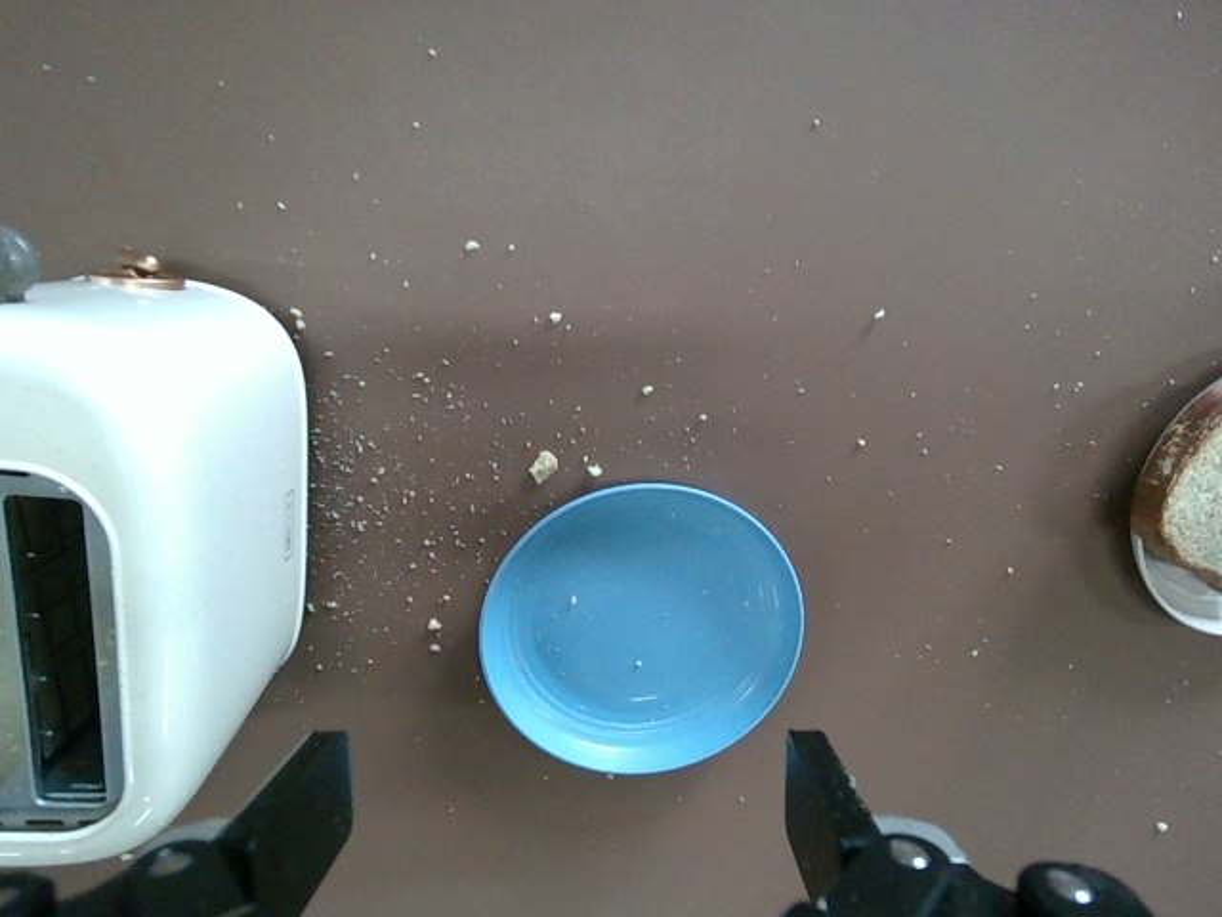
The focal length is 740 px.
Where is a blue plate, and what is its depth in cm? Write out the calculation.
Position in the image: (644, 623)
Edges: (480, 629), (804, 629)
Span in pixels = 804 − 480 = 324 px
Actual span ≈ 19.7 cm
Depth = focal length × actual span / span in pixels = 740 × 19.7 / 324 = 45.0 cm
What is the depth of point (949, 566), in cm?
48.4
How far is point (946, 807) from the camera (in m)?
0.544
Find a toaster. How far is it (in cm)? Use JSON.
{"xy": [144, 574], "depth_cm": 26.3}
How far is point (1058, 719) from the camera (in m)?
0.531
